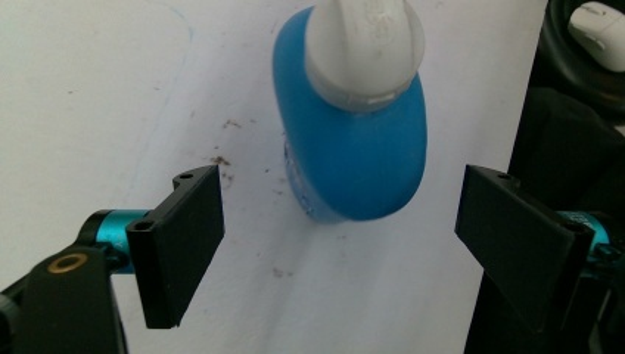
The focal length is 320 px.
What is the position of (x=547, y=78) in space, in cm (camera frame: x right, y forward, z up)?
(37.4, 50.5, 15.6)

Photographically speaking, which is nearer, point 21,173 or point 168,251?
point 168,251

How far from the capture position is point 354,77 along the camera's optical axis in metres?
0.093

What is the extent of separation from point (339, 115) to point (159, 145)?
20.9cm

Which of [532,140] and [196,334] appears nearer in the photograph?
[196,334]

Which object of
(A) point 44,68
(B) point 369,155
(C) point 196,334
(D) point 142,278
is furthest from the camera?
(A) point 44,68

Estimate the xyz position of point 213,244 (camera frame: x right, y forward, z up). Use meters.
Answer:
(-0.031, 0.100, -0.021)

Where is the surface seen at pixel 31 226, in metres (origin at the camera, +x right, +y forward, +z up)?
(-0.224, 0.253, -0.039)

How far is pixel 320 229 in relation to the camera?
0.264 metres

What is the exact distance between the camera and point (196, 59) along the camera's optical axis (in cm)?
28.0

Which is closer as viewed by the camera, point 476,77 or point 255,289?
point 255,289

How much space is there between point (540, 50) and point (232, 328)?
0.583m

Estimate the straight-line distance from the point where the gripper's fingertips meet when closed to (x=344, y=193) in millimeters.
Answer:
7

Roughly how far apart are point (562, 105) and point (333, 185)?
319 millimetres

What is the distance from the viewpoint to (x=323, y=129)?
4.37 inches

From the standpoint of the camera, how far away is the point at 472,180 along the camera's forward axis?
10.3 centimetres

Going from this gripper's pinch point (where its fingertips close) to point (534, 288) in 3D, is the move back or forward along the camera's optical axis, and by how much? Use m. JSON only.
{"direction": "back", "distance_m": 0.038}

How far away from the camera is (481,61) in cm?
29.4

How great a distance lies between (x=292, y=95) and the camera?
0.367 ft

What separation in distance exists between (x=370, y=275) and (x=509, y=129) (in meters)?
0.180

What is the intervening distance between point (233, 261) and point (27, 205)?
172 mm

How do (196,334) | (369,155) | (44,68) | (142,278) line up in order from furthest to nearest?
(44,68) → (196,334) → (369,155) → (142,278)

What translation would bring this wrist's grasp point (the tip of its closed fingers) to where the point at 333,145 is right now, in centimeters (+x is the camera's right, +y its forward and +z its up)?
(-0.3, 0.0, 1.3)

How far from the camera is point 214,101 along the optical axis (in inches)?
10.83

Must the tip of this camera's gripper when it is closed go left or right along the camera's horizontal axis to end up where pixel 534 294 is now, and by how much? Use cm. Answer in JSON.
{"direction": "right", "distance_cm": 4.2}

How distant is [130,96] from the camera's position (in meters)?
0.272

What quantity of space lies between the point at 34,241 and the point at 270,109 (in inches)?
8.46
